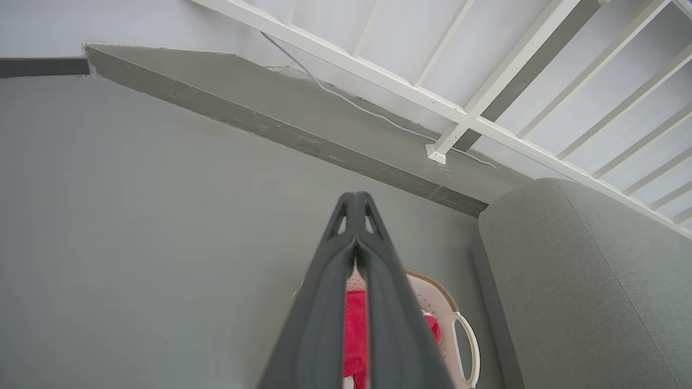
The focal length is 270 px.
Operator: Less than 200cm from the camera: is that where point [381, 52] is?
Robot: yes
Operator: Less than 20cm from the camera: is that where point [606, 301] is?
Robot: no
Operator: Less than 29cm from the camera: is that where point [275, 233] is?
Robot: no
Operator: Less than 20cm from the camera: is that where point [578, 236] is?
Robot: no
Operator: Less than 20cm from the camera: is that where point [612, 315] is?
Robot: no
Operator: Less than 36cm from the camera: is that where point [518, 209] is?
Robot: no
